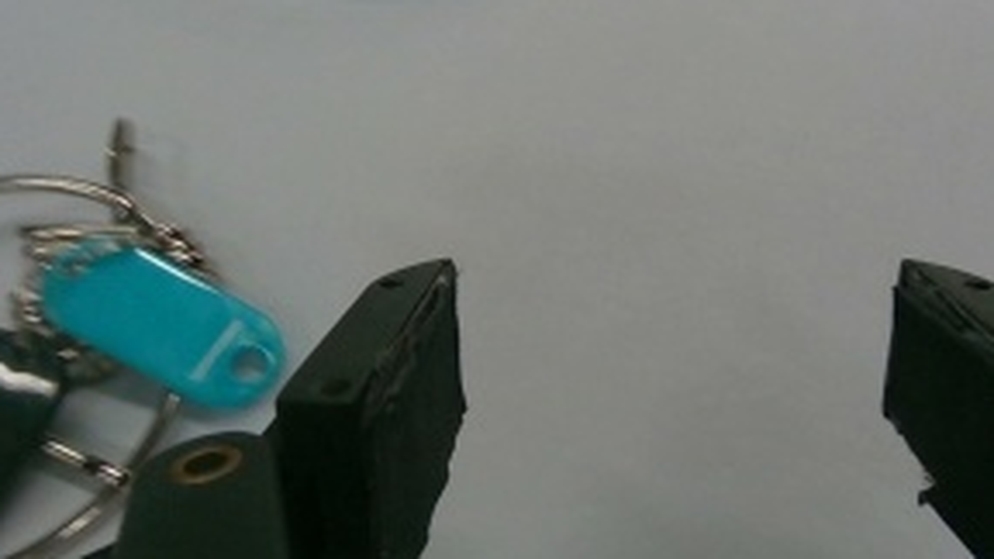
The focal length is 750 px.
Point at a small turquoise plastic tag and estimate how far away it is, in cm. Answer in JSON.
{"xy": [125, 301], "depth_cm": 15.0}
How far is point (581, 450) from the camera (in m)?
0.155
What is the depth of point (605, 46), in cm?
22.4
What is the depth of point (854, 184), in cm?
19.7
